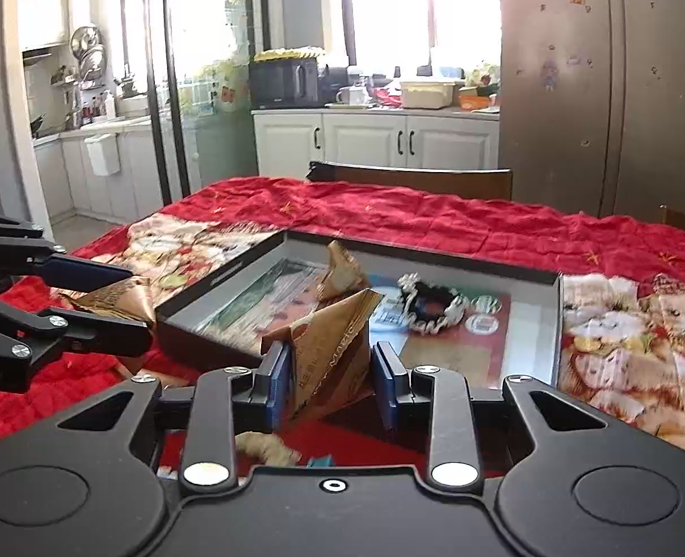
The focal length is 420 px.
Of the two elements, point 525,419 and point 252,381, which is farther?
point 252,381

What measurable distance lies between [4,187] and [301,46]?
1871mm

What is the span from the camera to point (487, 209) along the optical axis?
62.2 centimetres

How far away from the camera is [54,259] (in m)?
0.188

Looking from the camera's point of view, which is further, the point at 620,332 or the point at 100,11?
the point at 100,11

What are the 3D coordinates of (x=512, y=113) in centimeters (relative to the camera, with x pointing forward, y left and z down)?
(129.0, -58.7, -55.6)

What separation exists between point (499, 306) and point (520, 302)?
0.023 meters

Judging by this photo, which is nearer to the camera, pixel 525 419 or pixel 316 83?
pixel 525 419

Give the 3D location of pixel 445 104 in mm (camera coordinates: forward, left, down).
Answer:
(1869, -498, -825)

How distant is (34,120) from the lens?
3.037 m

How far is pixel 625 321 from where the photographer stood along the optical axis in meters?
0.351

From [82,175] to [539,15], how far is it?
3.425 metres

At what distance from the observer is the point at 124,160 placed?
2628mm

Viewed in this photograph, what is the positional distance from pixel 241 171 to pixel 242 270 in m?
2.088

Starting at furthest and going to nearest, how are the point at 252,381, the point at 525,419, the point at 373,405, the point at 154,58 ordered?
the point at 154,58 > the point at 373,405 > the point at 252,381 > the point at 525,419

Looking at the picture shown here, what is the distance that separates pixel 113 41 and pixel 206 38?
1.988 metres

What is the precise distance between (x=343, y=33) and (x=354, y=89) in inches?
21.37

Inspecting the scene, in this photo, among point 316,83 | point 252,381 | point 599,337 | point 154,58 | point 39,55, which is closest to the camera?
point 252,381

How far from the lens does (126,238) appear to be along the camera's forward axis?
23.31 inches

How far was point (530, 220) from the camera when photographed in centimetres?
58.1

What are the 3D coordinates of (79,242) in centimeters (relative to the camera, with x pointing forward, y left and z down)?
(270.4, 195.3, -24.0)

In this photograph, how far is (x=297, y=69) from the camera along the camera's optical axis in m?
1.976

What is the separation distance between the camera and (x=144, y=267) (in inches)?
20.18
